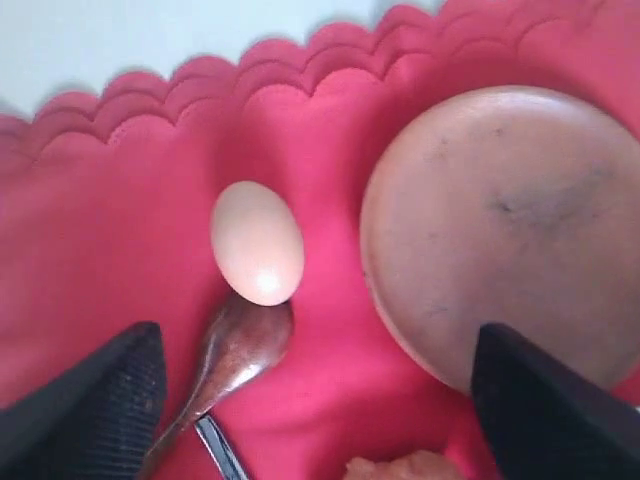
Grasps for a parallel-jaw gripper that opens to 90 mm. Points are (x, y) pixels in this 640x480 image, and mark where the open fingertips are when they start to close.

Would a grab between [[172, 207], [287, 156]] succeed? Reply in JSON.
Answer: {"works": false, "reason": "slips"}

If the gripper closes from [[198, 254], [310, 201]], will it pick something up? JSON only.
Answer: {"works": true}

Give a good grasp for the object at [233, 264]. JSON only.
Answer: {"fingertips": [[204, 273], [318, 214]]}

